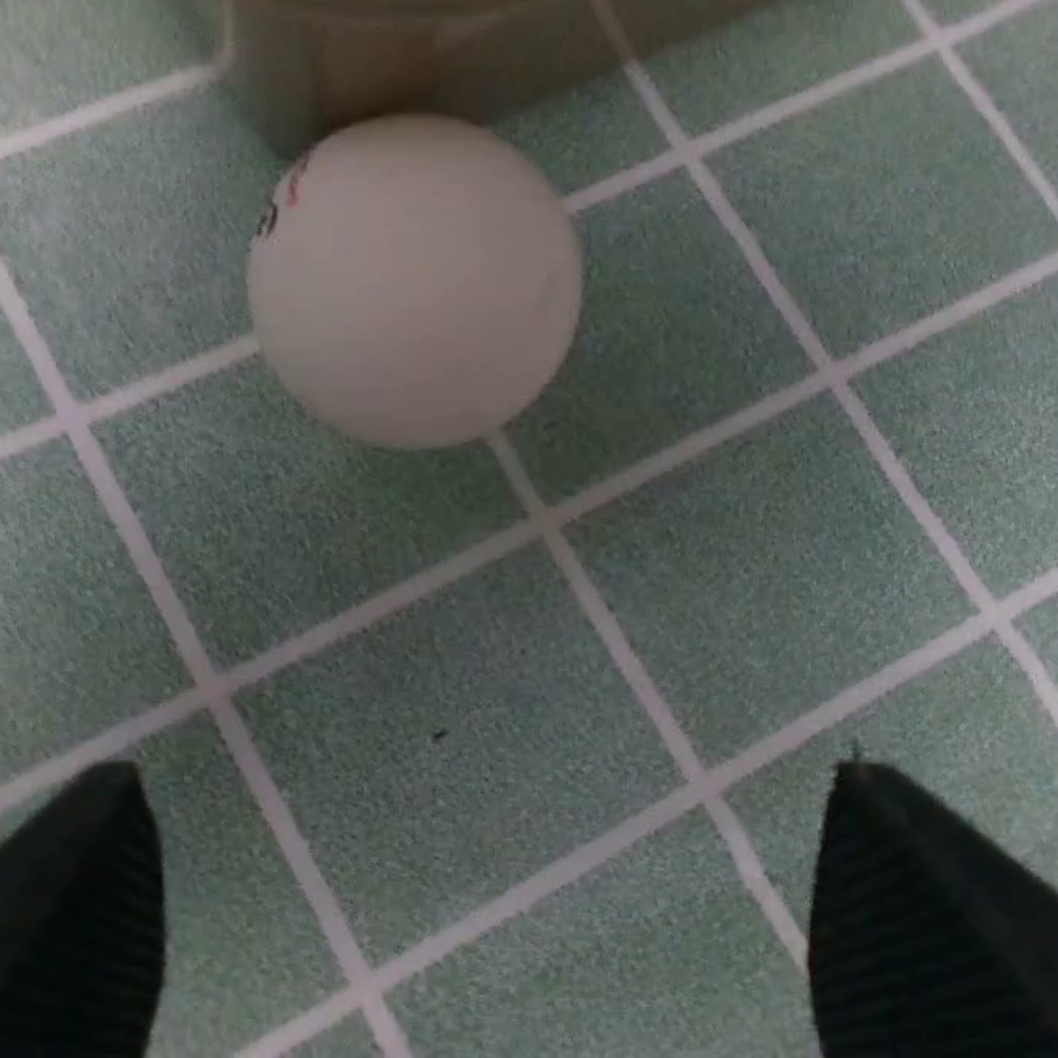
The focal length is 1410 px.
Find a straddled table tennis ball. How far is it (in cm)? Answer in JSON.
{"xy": [417, 248], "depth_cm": 15.7}
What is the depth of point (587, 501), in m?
0.189
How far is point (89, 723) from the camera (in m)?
0.169
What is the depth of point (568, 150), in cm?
20.7
